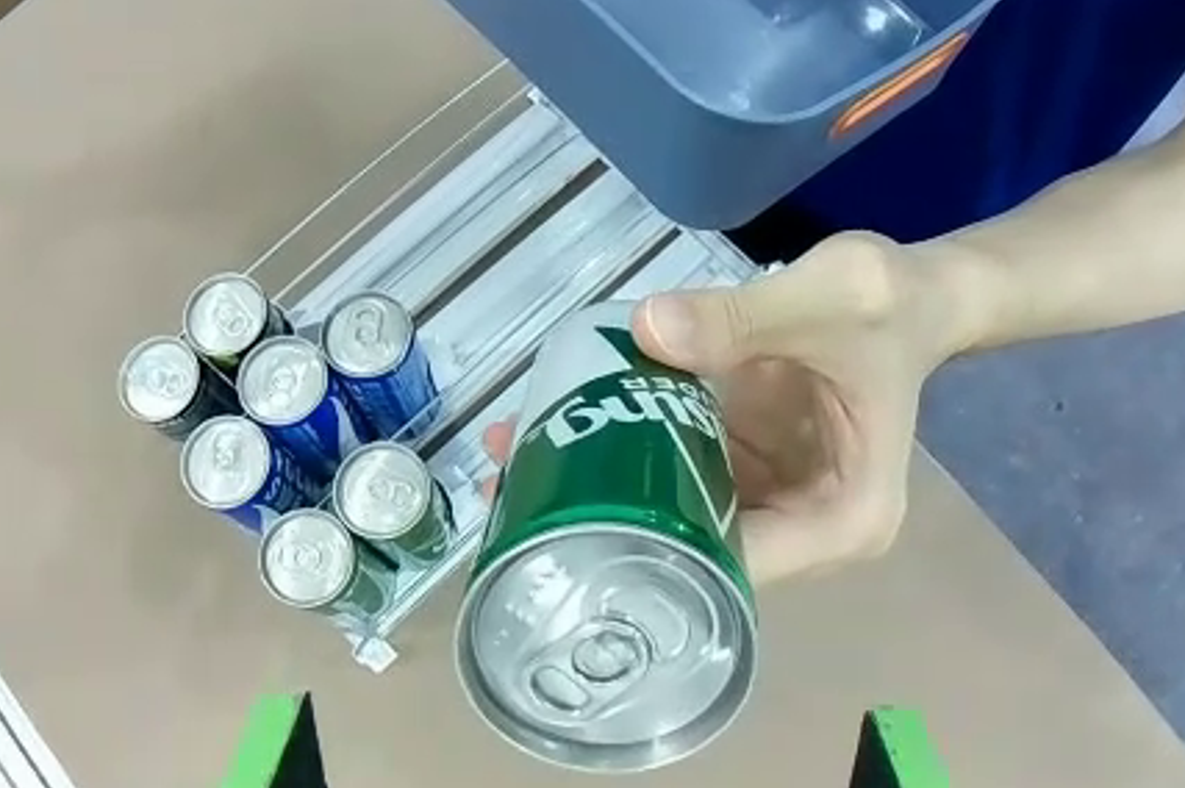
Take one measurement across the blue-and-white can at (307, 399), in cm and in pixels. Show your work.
Real size ≈ 4.7 cm
Edges: (270, 437), (331, 376)
Apparent size = √((331 − 270)² + (437 − 376)²) = 86 px
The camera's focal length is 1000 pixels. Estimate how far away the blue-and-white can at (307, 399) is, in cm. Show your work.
Distance from the camera = focal length × real size / apparent size = 1000 × 4.7 / 86 = 54.7 cm
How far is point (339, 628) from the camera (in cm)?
63.8
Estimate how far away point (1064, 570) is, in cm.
156.0
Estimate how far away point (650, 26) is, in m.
0.445
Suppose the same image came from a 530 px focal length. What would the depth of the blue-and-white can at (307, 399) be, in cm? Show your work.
Distance from the camera = focal length × real size / apparent size = 530 × 4.7 / 86 = 29.0 cm
